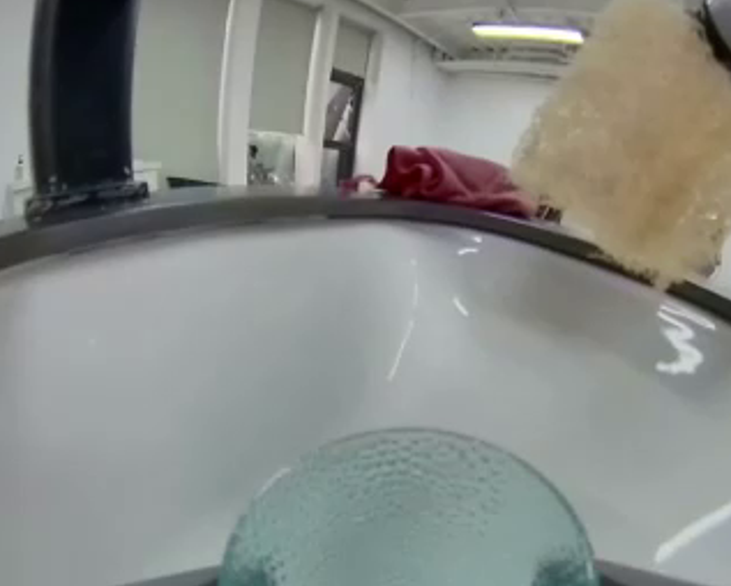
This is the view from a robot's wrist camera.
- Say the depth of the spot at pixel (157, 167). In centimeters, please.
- The spot at pixel (157, 167) sits about 243.0 cm away.
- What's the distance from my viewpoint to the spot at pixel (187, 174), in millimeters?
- 3112 mm.
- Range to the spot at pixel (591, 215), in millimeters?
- I'd say 100 mm.
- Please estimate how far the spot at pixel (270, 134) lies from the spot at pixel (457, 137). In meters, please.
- approx 2.616 m
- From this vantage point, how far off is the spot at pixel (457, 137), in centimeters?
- Depth: 493.5 cm.
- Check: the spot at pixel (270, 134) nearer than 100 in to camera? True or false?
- False.
